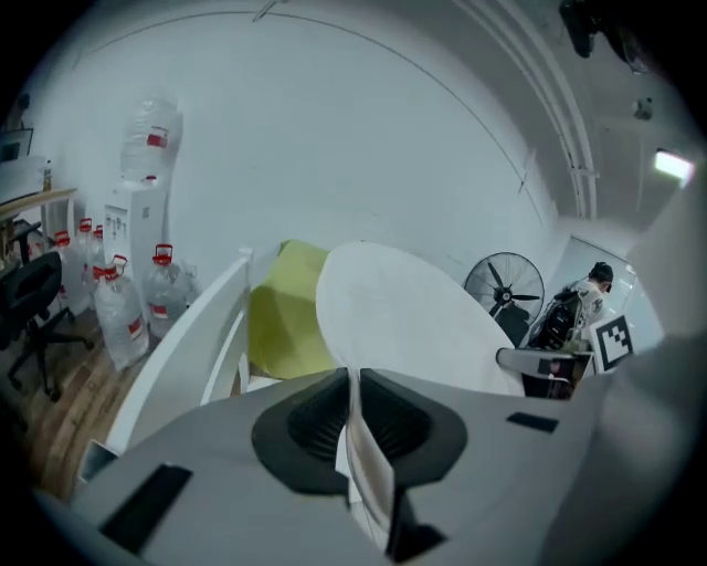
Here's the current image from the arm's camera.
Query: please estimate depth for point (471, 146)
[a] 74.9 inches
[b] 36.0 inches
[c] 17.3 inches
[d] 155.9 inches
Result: b
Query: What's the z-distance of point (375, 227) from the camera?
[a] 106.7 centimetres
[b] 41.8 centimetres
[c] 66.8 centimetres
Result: a
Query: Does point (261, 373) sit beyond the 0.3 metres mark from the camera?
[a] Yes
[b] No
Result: a
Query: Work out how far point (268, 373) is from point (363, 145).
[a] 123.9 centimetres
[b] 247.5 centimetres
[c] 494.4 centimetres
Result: a
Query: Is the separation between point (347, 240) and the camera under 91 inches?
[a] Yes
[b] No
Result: a
